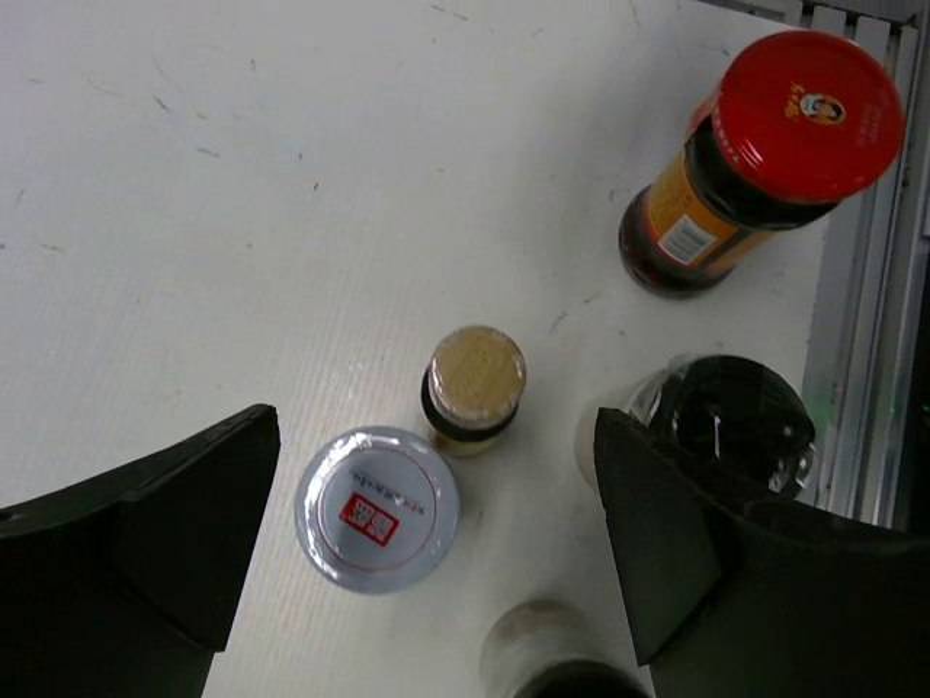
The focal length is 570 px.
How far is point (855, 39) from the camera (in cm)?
37.2
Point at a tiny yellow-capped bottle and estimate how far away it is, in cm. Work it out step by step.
Pixel: (474, 387)
Opposite edges: (426, 371), (518, 404)
Size in pixels = √((518 − 426)² + (404 − 371)²) = 98 px
Real size ≈ 2.8 cm
Depth = focal length × real size / size in pixels = 570 × 2.8 / 98 = 16.3 cm
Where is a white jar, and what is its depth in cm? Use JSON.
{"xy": [379, 508], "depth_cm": 21.0}
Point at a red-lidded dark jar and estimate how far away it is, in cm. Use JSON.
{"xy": [785, 138], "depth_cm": 19.8}
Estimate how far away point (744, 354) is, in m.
0.321
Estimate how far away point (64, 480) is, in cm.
30.2
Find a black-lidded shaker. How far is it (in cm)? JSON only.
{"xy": [740, 422], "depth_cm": 20.0}
